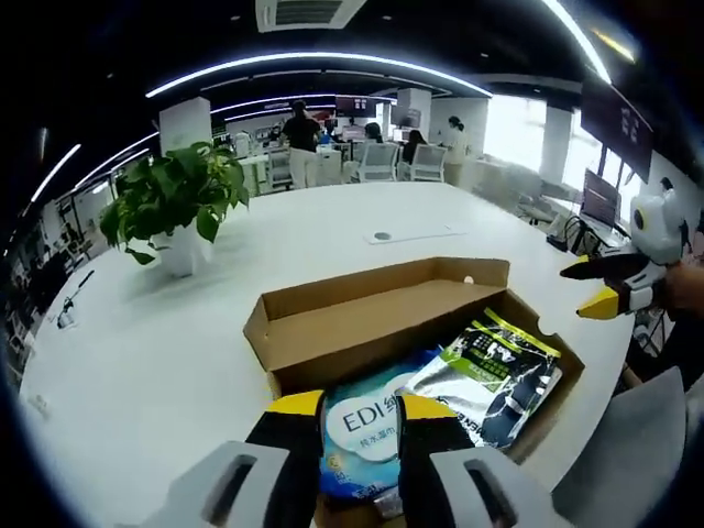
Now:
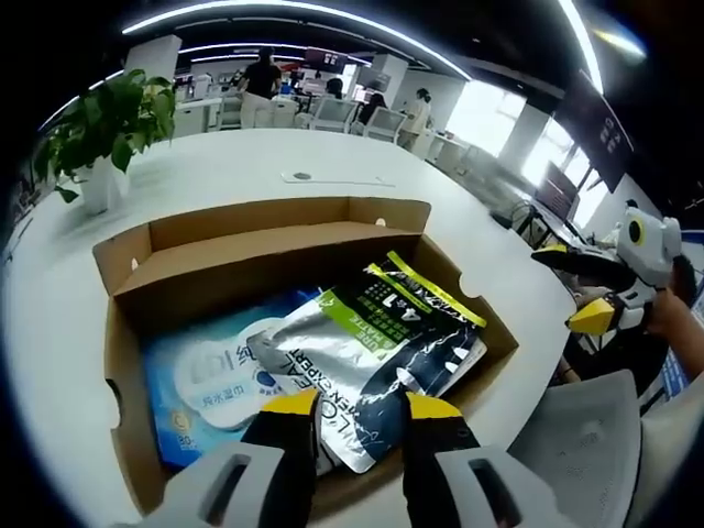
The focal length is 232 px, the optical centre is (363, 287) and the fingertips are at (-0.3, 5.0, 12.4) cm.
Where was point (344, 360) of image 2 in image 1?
[469, 397]
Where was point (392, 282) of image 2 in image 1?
[491, 333]
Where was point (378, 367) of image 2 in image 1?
[493, 398]
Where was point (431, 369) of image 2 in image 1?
[527, 394]
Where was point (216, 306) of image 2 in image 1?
[359, 369]
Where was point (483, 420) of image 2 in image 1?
[564, 427]
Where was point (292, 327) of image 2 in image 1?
[426, 379]
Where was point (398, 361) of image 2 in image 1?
[505, 392]
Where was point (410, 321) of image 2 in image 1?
[509, 362]
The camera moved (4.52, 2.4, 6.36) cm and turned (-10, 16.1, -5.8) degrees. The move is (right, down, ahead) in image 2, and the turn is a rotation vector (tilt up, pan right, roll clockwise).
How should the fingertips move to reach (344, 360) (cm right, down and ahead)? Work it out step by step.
In image 1: (469, 397)
Lens distortion: too large to triangulate
Depth by eye ≈ 14.8 cm
Right of the camera = (x - centre x) × depth / focal length = (344 - 363) × 14.8 / 232 = -1.2 cm
Down from the camera = (y - centre y) × depth / focal length = (360 - 287) × 14.8 / 232 = 4.7 cm
From the fingertips = (right, down, depth) - fingertips = (-1.2, 4.7, 14.8) - (-0.3, 5.0, 12.4) = (-0.9, -0.3, 2.4) cm
Between the fingers? no
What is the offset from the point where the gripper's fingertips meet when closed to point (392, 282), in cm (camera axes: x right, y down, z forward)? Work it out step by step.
In image 1: (491, 333)
Lens distortion: too large to triangulate
Depth by eye ≈ 20.9 cm
Right of the camera = (x - centre x) × depth / focal length = (392 - 363) × 20.9 / 232 = 2.6 cm
Down from the camera = (y - centre y) × depth / focal length = (282 - 287) × 20.9 / 232 = -0.5 cm
From the fingertips = (right, down, depth) - fingertips = (2.6, -0.5, 20.9) - (-0.3, 5.0, 12.4) = (2.9, -5.5, 8.5) cm
Between the fingers? no
